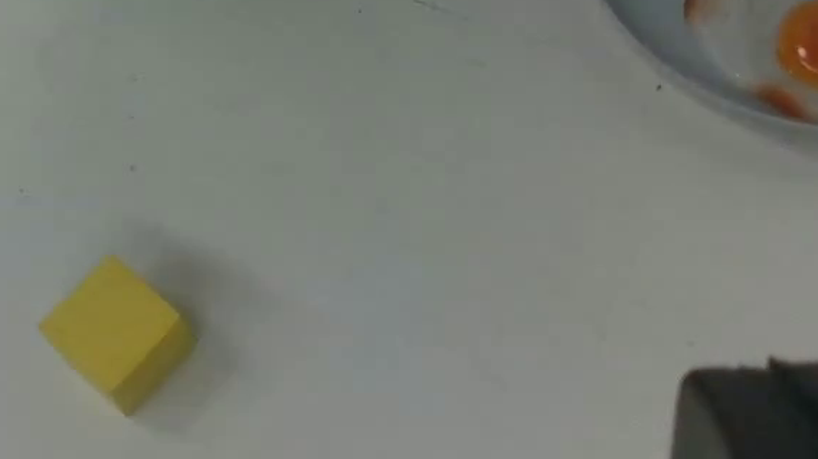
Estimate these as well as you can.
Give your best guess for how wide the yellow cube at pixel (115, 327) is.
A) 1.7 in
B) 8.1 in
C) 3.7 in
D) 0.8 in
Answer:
A
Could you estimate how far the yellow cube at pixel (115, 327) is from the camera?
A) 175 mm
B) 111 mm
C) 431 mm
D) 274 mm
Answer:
C
